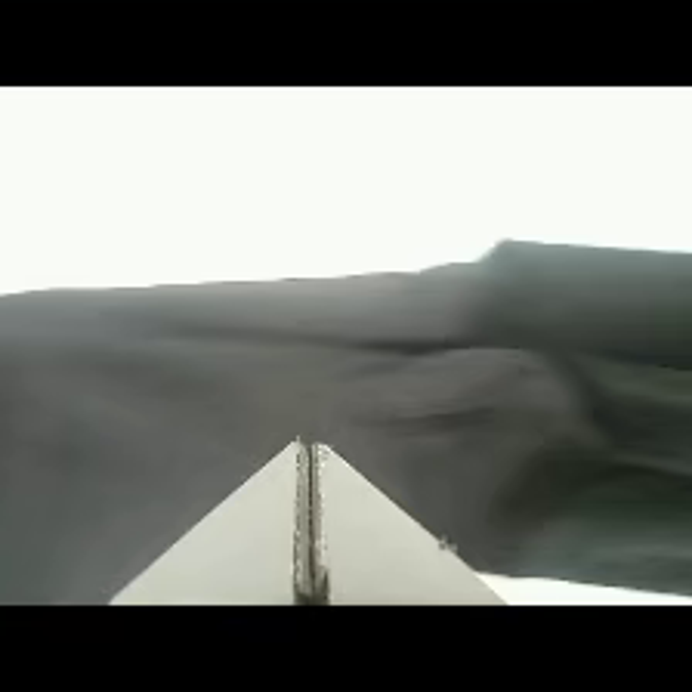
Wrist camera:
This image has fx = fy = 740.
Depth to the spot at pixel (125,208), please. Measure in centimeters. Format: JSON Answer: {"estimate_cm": 29.3}
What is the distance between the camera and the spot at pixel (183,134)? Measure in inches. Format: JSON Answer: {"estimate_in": 11.9}
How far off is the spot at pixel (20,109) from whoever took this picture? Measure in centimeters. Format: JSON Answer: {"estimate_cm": 26.9}
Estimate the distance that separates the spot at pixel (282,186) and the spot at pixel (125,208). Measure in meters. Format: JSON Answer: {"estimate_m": 0.071}
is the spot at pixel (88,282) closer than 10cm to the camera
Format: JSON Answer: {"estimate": false}
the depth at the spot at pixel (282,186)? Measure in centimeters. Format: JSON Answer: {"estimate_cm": 32.6}
